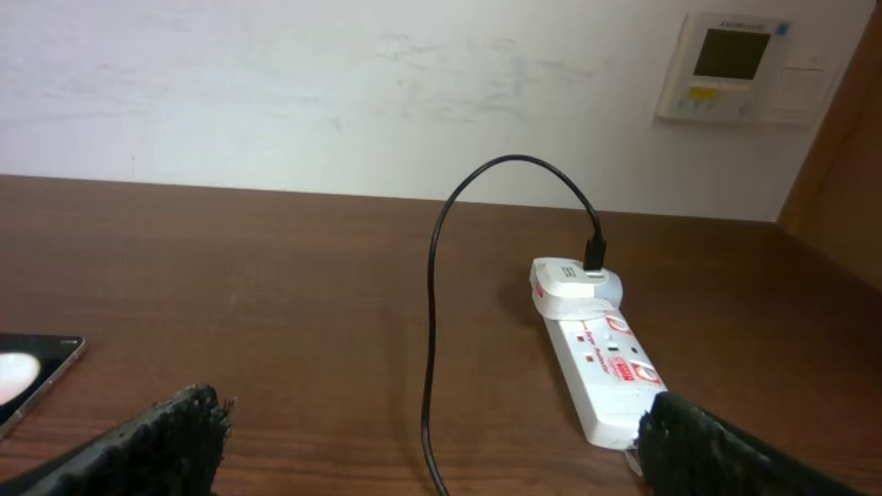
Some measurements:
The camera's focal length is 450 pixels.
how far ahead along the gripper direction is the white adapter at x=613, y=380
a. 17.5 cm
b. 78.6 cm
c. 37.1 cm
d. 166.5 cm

a

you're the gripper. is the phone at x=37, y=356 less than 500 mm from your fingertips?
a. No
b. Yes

b

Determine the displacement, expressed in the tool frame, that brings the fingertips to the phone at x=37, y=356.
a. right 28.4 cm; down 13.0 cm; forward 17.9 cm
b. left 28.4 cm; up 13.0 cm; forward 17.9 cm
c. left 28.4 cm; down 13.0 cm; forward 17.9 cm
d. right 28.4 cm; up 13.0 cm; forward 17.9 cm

c

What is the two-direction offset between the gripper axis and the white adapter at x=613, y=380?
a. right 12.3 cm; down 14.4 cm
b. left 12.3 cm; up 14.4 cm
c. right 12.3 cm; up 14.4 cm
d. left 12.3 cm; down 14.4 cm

a

